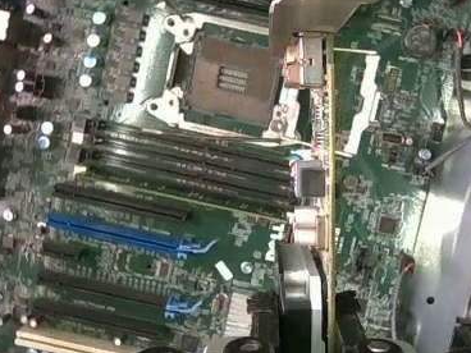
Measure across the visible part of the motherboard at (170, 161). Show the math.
Real size ≈ 28.4 cm
Edges: (4, 124), (420, 218)
Size in the image = sqrt((420 - 4)^2 + (218 - 124)^2) = 426 px
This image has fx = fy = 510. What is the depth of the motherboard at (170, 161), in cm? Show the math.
Distance = focal length * real size / size in the image = 510 * 28.4 / 426 = 34.0 cm
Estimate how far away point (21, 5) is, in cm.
32.7
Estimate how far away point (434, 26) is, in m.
0.328
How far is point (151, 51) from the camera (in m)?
0.329
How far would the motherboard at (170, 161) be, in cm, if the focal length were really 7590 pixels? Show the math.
Distance = focal length * real size / size in the image = 7590 * 28.4 / 426 = 506.0 cm
